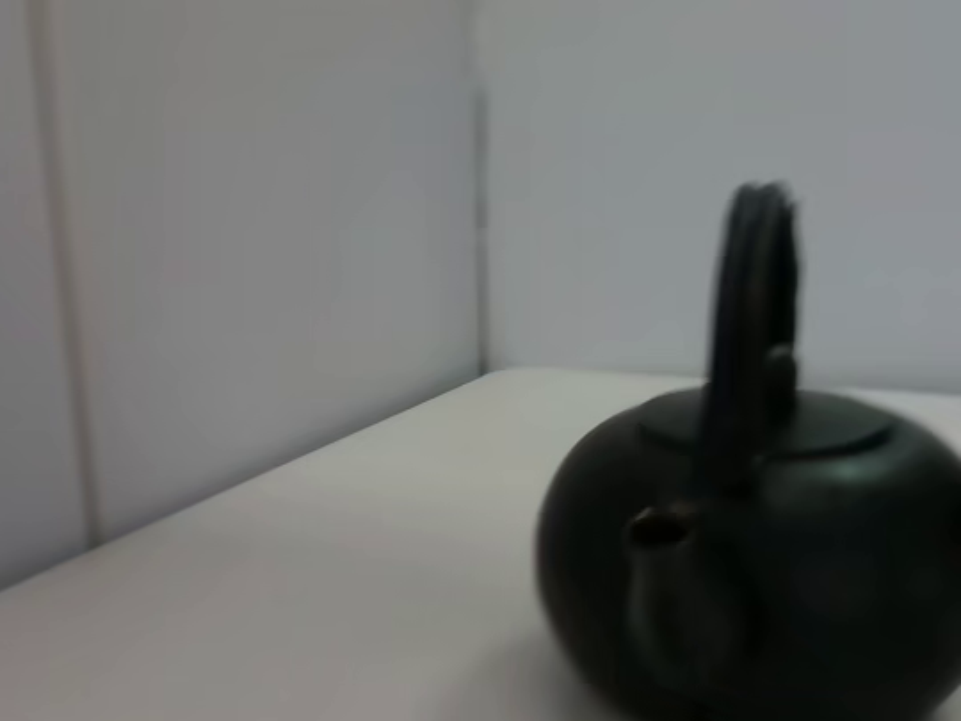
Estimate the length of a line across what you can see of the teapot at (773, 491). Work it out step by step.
Real size ≈ 11.6 cm
Edges: (556, 635), (894, 413)
Size in pixels = √((894 - 556)² + (635 - 413)²) = 404 px
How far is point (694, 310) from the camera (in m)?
0.752
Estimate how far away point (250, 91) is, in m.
0.570
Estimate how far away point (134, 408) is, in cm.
52.5
